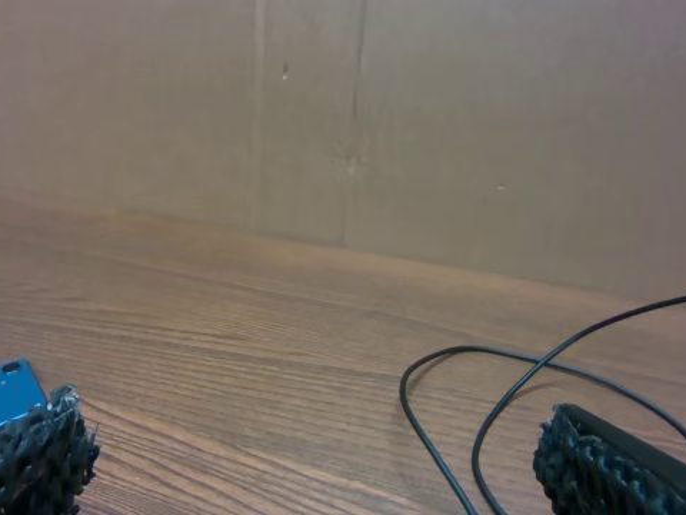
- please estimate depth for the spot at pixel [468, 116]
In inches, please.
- about 22.0 inches
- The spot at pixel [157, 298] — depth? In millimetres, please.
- about 497 millimetres
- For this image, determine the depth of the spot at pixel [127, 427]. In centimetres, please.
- about 33.1 centimetres
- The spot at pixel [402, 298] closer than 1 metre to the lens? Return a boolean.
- true
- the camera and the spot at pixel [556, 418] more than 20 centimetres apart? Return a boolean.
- false
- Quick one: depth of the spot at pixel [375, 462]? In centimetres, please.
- about 31.9 centimetres
